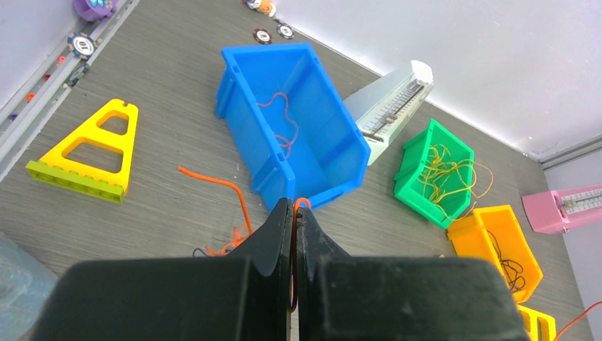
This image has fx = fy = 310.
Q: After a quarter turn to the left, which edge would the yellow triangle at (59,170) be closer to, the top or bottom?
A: bottom
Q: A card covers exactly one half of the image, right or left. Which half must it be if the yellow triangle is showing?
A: right
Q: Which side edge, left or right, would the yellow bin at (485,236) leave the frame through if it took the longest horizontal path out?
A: left
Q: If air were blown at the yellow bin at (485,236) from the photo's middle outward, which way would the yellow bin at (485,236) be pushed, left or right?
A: right
